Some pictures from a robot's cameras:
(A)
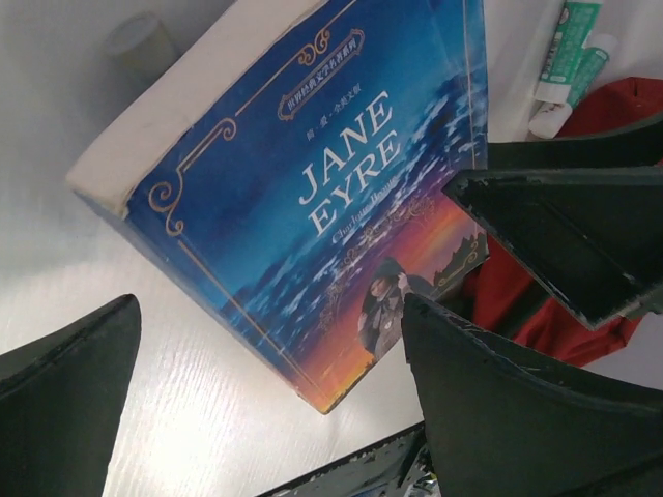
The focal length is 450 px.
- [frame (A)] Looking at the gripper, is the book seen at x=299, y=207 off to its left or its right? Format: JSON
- {"estimate": "right"}
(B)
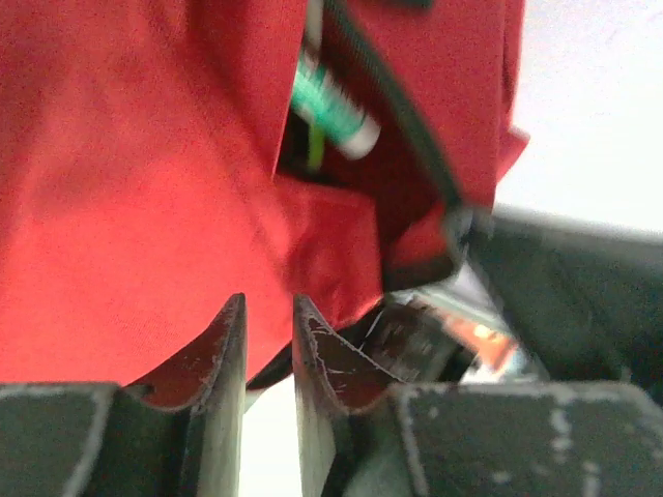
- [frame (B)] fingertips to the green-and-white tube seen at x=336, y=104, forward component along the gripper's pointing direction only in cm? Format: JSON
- {"estimate_cm": 7.8}
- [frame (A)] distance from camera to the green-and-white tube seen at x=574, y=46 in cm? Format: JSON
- {"estimate_cm": 27.9}
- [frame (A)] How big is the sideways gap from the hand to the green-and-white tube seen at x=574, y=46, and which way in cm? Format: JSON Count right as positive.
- {"right_cm": 19.2}
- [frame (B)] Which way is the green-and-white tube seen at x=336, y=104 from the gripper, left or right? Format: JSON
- {"estimate": "right"}
